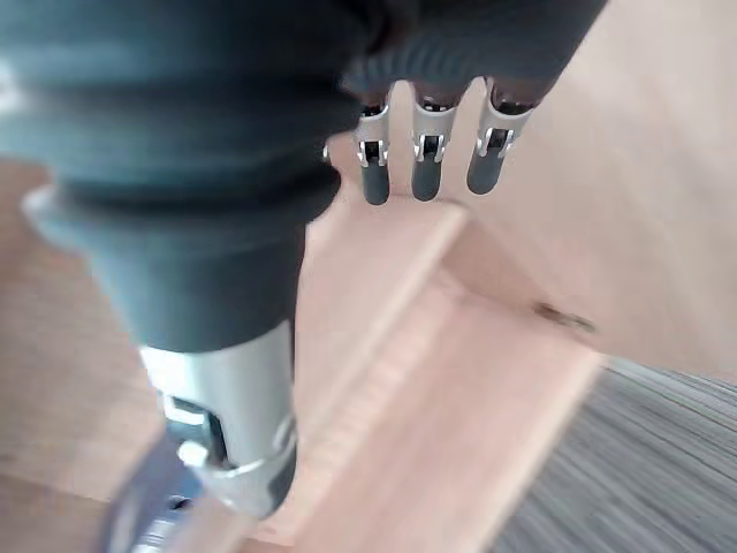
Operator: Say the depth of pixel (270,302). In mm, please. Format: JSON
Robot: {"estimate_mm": 68}
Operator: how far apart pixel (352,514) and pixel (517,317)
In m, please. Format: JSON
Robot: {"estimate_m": 0.375}
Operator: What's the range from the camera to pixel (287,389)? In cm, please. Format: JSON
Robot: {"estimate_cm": 8.4}
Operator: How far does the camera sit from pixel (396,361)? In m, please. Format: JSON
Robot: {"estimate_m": 0.580}
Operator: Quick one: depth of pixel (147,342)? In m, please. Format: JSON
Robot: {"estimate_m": 0.066}
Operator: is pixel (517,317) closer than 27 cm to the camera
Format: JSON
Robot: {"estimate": false}
